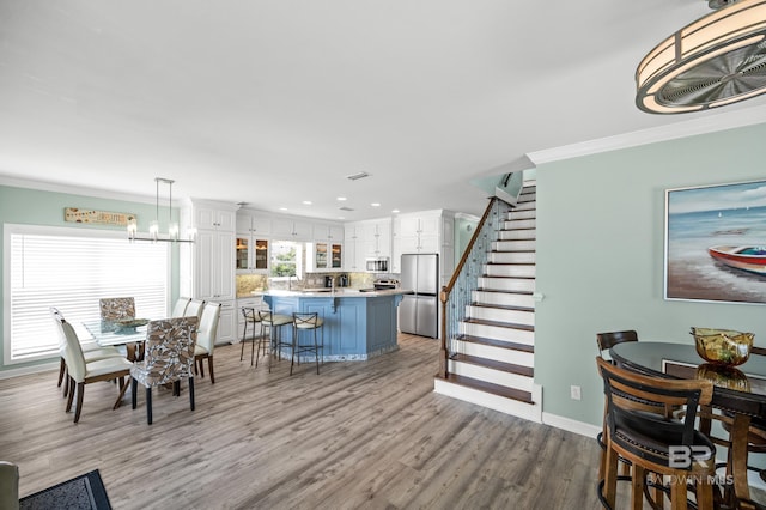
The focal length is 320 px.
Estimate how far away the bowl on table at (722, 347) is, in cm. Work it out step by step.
Edge pixels: (690, 332), (753, 341)
True span: about 33.3 cm
Apparent span = sqrt((753 - 690)^2 + (341 - 332)^2) = 64 px
Depth = focal length * true span / apparent span = 320 * 33.3 / 64 = 166.5 cm
